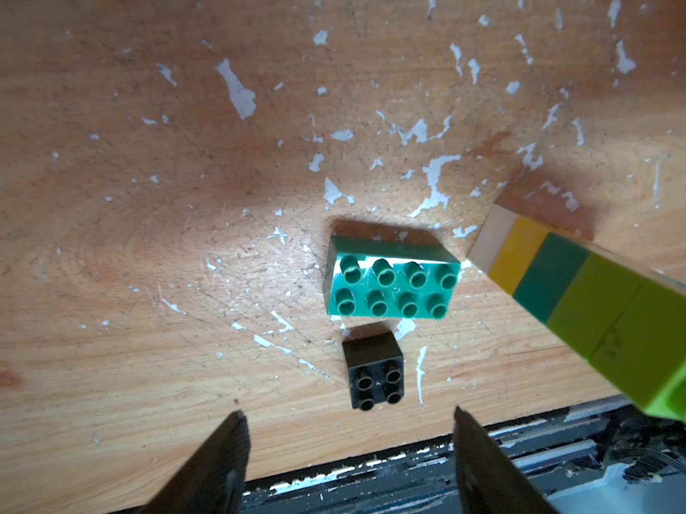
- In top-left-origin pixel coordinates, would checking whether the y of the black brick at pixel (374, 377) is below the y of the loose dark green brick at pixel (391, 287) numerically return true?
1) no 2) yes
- 1) no
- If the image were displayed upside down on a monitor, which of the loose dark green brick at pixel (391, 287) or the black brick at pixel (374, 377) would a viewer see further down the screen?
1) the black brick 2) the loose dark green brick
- 2) the loose dark green brick
